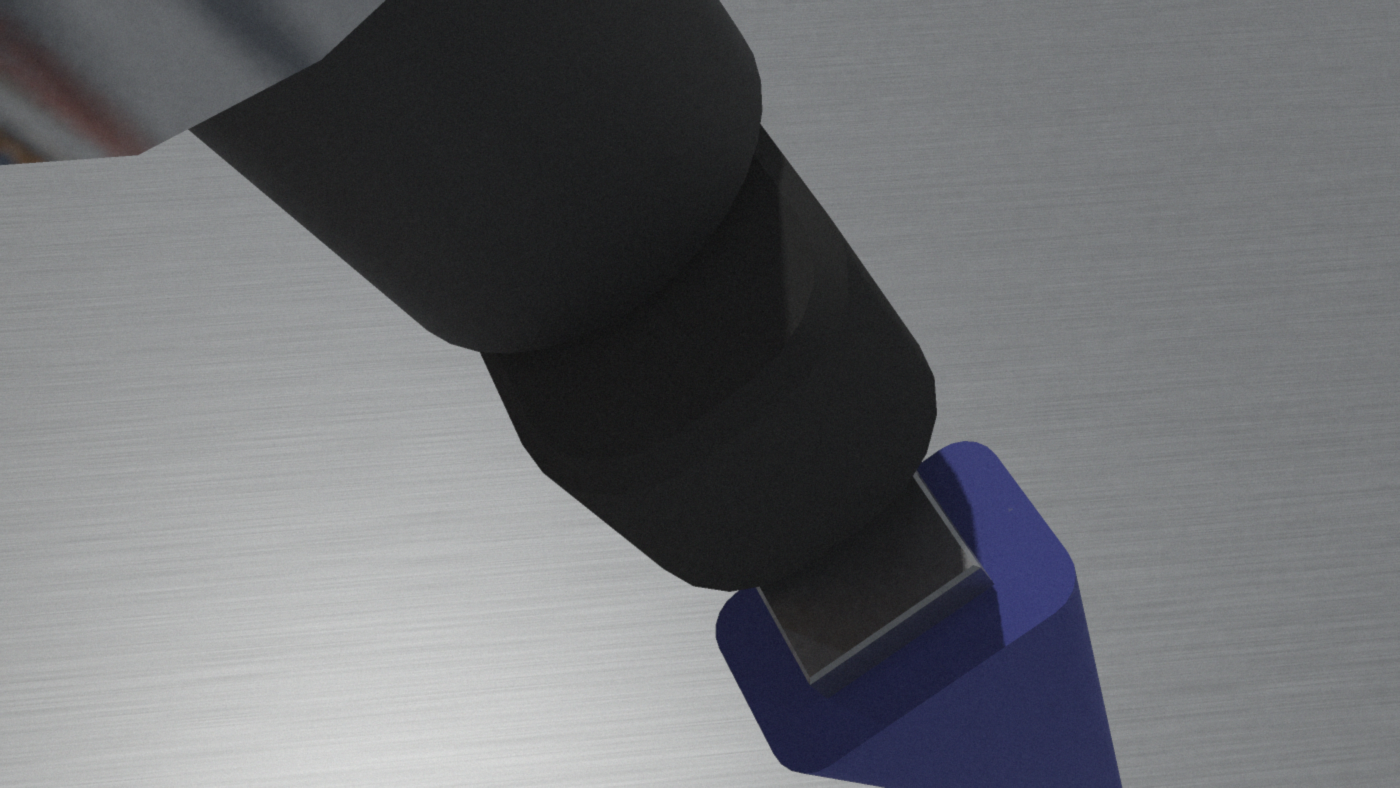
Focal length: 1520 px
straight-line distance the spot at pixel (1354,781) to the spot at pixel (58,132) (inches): 22.9
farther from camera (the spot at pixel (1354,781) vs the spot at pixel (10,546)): spot at pixel (10,546)
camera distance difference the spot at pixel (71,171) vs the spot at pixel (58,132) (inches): 35.5
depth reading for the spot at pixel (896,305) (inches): 33.9
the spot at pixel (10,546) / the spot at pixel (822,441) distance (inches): 25.5
